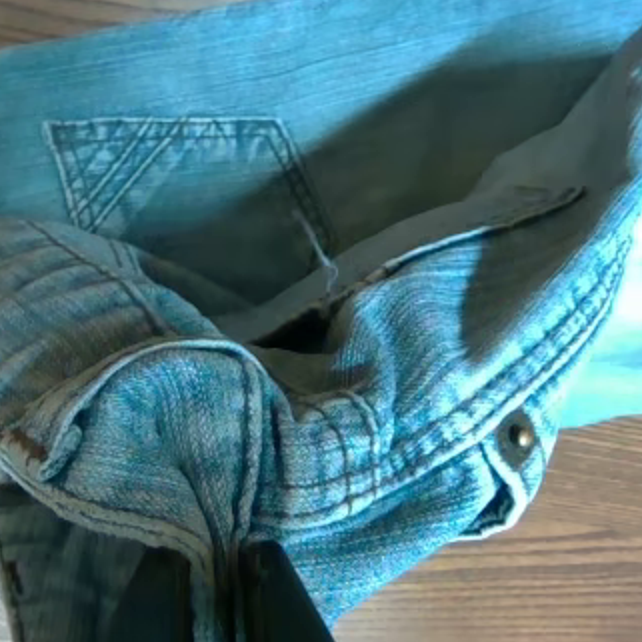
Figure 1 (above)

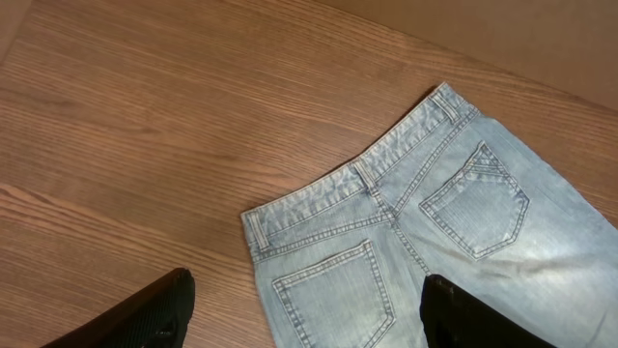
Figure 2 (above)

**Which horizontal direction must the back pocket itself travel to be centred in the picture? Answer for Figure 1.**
right

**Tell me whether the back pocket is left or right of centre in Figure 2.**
right

